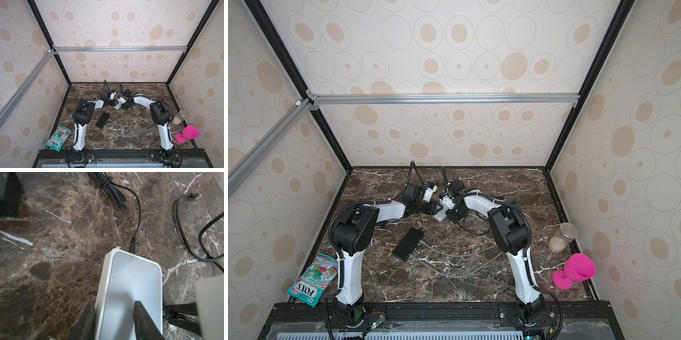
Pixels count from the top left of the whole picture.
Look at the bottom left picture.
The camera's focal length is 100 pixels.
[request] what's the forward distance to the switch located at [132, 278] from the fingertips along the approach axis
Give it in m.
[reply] 0.019 m
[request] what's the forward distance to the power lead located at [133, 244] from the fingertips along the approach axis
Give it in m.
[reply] 0.062 m
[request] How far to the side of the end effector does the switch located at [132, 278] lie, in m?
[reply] right by 0.020 m
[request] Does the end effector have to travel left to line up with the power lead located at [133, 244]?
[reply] no
